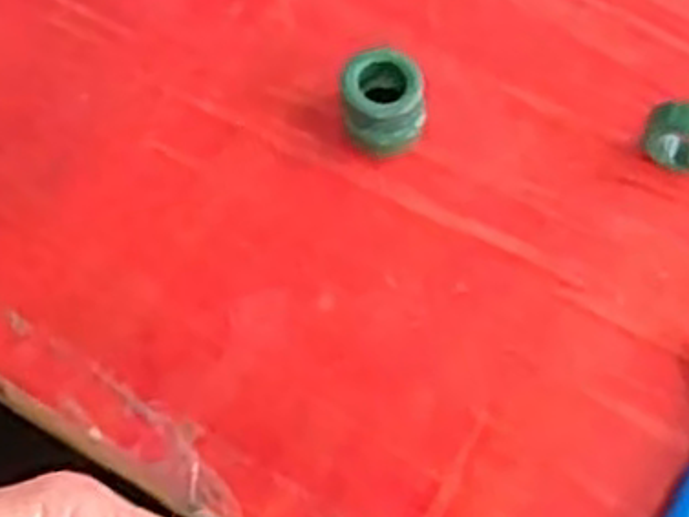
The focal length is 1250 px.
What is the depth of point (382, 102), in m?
0.46
